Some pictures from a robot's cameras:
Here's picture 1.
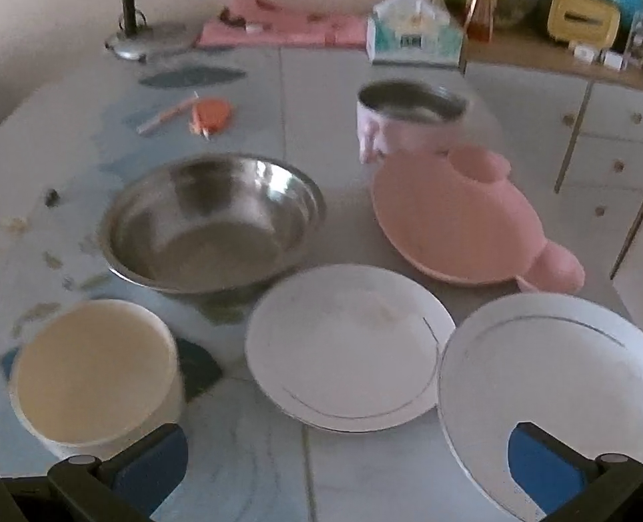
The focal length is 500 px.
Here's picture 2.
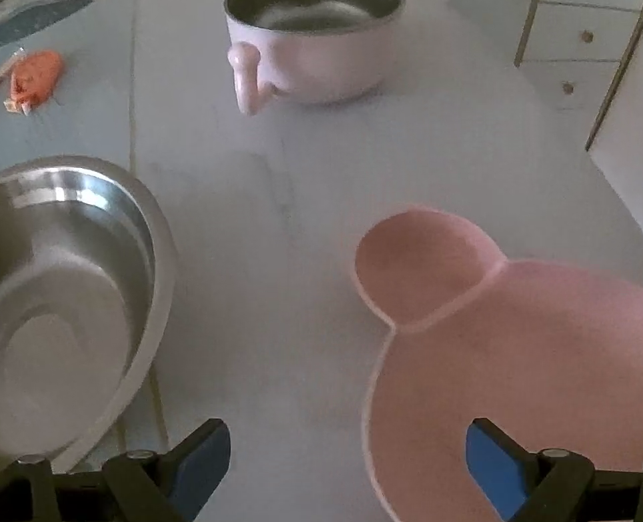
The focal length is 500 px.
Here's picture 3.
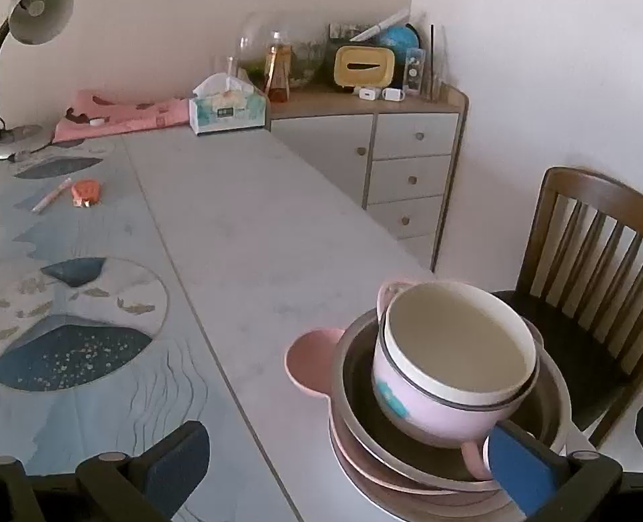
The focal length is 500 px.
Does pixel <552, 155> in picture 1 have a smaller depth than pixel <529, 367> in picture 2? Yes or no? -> No
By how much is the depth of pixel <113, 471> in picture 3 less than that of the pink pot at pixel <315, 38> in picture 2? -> 19.9 centimeters
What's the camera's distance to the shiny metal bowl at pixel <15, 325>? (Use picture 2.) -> Roughly 25.2 centimeters
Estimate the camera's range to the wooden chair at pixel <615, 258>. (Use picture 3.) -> Roughly 102.8 centimeters
